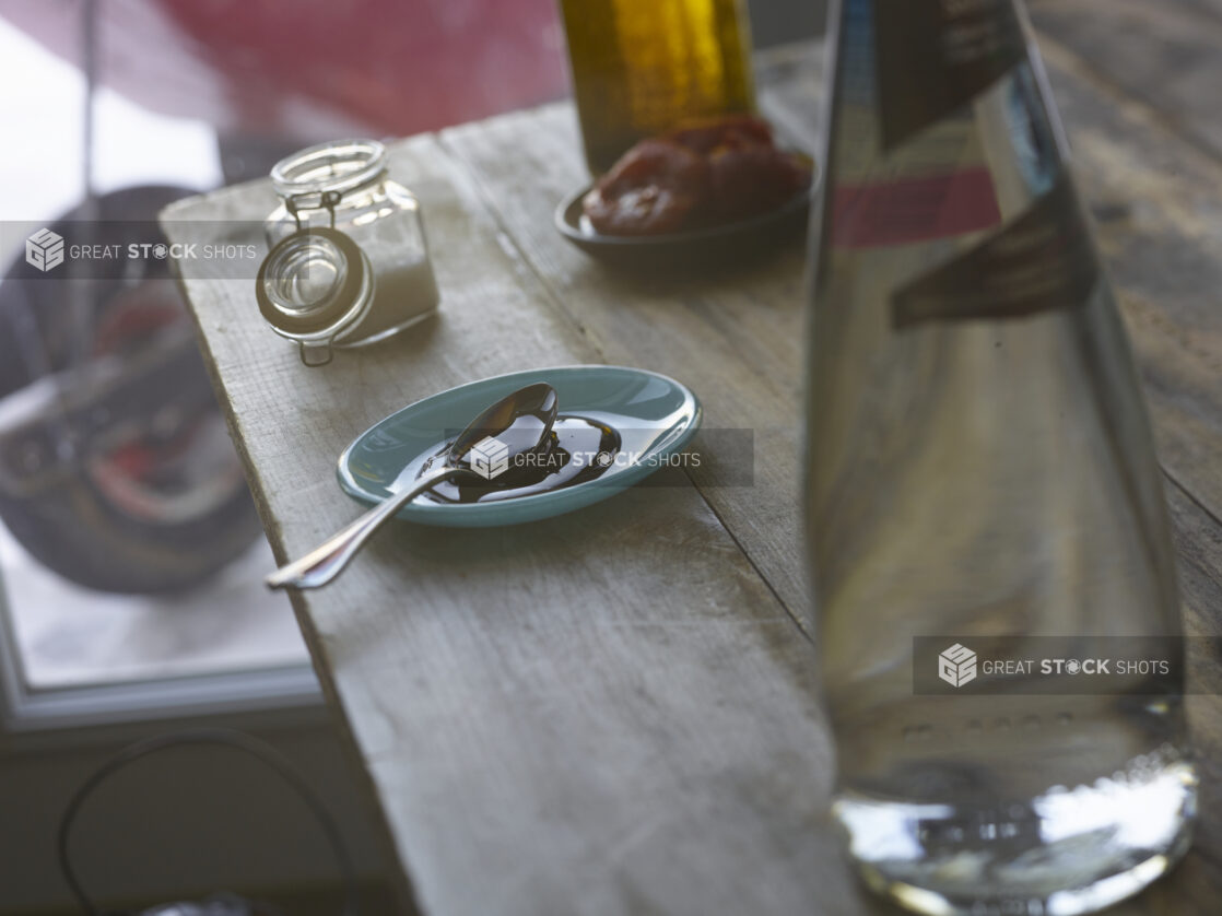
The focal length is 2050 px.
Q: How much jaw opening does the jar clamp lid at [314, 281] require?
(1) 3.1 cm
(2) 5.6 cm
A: 2
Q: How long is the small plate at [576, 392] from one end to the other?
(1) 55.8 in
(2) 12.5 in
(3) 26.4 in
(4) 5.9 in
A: 4
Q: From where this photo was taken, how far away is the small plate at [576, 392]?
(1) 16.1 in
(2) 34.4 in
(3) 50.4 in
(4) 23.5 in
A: 2
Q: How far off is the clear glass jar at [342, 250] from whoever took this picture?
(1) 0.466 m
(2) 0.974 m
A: 2
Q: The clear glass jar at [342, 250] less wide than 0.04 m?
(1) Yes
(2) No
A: 2
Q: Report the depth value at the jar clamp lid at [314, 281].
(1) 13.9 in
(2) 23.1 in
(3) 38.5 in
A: 3
